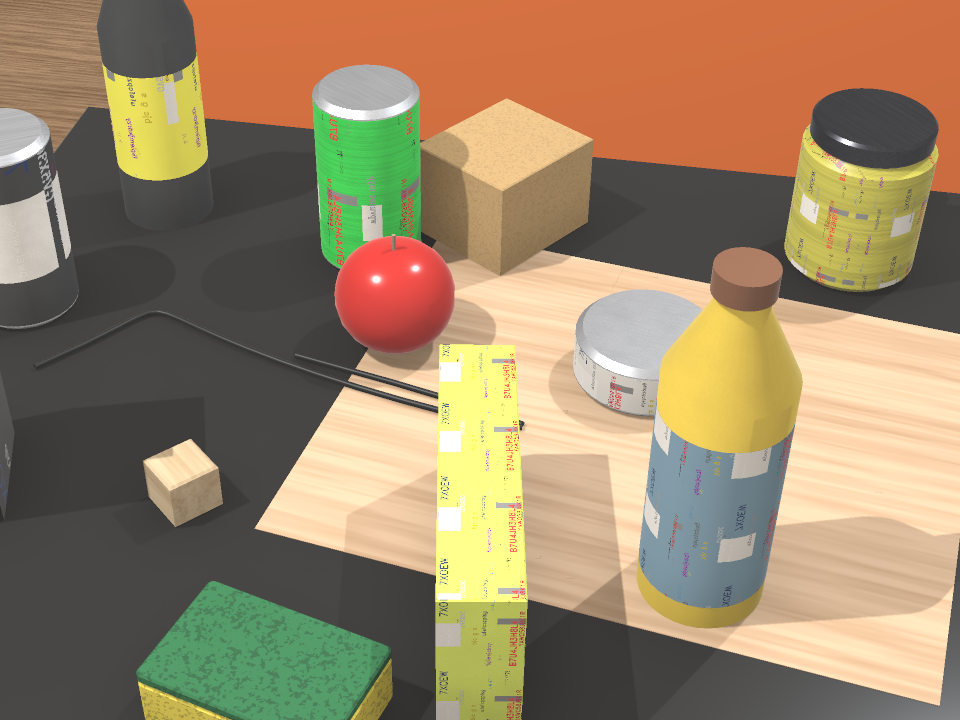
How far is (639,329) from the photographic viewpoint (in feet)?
2.914

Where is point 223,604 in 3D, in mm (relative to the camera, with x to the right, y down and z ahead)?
(-121, 116, 718)

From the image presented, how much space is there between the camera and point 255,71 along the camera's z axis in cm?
126.7

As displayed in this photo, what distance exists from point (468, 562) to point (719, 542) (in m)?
0.128

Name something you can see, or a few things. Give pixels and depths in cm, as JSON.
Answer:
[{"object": "sponge", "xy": [261, 665], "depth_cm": 69.0}, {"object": "can", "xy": [366, 157], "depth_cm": 92.5}]

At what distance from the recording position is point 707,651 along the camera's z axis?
74.5 centimetres

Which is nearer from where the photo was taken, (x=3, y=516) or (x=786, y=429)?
(x=786, y=429)

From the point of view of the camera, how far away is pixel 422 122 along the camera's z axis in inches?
50.02

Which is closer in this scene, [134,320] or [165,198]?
[134,320]

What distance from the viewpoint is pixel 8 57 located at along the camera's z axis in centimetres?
289.4

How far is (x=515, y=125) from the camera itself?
1007 millimetres

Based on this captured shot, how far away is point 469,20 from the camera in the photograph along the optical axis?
1205 mm

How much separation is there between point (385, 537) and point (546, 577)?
89 millimetres

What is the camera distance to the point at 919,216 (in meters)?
0.955

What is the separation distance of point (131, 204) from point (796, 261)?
17.45 inches

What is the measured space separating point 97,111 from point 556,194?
38.0 centimetres

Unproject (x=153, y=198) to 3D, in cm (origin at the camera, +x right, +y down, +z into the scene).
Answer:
(-21.7, -10.7, 100.7)

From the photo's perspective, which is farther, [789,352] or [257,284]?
[257,284]
